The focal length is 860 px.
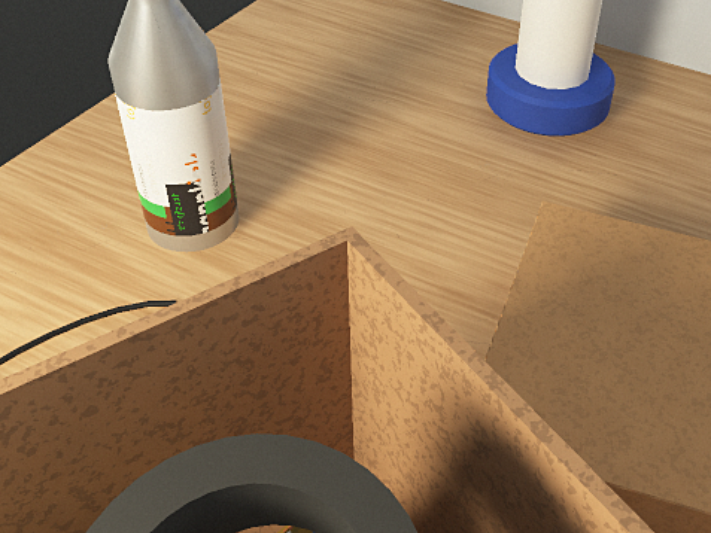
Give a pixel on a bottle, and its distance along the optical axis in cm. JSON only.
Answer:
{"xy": [172, 112], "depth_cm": 53.5}

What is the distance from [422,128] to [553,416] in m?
0.344

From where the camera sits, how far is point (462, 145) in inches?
27.65

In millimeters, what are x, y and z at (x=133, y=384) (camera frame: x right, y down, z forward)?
(-86, 46, 349)

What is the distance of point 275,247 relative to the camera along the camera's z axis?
61.6cm

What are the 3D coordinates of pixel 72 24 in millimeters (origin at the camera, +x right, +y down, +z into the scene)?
(-724, -625, 2255)

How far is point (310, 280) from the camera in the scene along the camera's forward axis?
1.216ft

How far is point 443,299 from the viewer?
0.576 m

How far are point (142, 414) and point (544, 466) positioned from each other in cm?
16.5

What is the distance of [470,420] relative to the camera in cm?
33.5

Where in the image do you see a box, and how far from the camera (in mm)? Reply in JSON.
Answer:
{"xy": [644, 369], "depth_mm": 460}

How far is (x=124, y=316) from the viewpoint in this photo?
57.3 cm

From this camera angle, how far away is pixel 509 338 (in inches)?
18.86

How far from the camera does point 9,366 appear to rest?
54.5 cm
